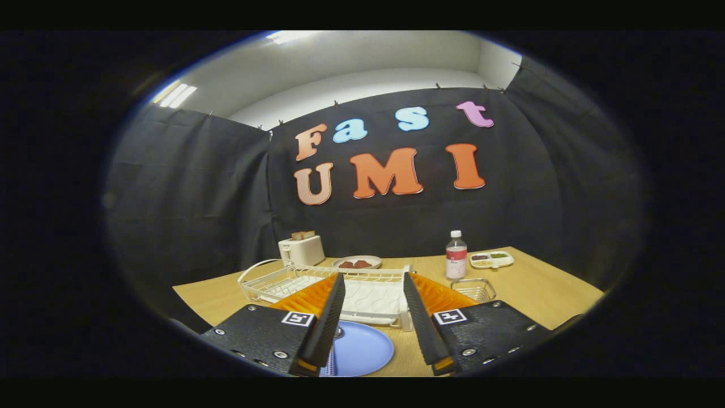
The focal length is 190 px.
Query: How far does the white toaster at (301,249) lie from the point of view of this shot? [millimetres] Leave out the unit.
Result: 674
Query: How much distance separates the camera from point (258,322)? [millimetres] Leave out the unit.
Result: 62
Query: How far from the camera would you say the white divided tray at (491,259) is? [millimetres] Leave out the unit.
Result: 524
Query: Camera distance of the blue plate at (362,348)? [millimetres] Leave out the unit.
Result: 218
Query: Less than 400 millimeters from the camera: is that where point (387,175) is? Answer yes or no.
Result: No
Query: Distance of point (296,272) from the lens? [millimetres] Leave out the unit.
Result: 580
